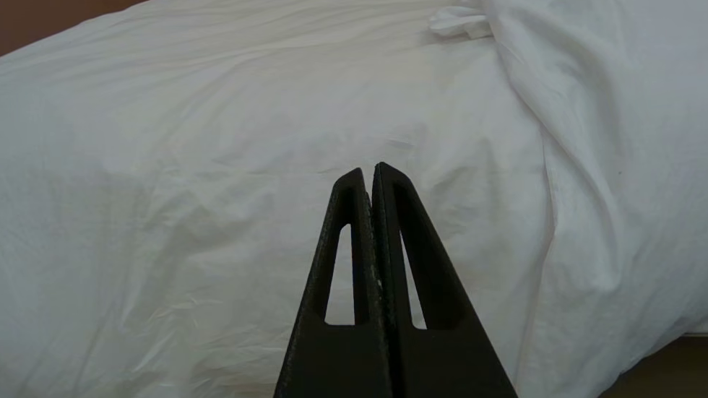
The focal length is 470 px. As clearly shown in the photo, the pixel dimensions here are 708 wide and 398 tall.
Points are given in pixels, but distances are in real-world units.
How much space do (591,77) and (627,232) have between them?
0.158m

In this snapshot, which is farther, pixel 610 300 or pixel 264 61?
pixel 264 61

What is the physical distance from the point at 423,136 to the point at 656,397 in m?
0.569

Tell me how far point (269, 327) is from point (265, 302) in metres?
0.028

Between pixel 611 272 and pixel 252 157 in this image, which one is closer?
pixel 611 272

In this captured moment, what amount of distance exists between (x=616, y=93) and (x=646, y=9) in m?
0.122

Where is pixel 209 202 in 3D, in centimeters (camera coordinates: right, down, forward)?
(-14.8, 0.4, 47.8)

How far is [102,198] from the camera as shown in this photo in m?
0.484

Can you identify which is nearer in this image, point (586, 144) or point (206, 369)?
point (586, 144)

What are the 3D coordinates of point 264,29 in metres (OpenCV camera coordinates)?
(-0.145, -0.273, 0.757)

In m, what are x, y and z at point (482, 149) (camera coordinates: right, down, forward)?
(0.127, -0.049, 0.474)

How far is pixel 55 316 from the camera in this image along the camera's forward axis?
0.490m

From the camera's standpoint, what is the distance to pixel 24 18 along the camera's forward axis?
67.57 inches

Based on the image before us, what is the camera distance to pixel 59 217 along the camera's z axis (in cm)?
49.0

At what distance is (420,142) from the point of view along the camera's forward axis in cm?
48.0

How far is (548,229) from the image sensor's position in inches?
17.79

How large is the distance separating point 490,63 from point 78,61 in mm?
537

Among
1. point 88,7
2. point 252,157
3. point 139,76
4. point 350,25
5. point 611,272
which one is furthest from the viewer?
point 88,7

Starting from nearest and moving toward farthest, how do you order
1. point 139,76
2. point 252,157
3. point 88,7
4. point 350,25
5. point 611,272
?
1. point 611,272
2. point 252,157
3. point 139,76
4. point 350,25
5. point 88,7

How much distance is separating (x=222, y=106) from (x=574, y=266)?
0.394 metres

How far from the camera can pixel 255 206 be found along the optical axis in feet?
1.565

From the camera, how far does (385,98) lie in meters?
0.508

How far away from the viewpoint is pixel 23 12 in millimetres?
1709
